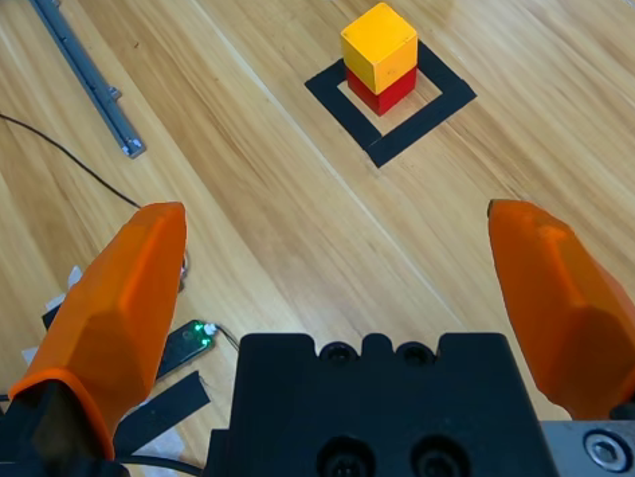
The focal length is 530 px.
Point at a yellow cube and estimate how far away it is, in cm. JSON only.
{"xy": [380, 45], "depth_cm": 36.5}
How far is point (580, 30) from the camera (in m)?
0.436
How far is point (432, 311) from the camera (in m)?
0.378
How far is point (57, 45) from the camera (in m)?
0.490
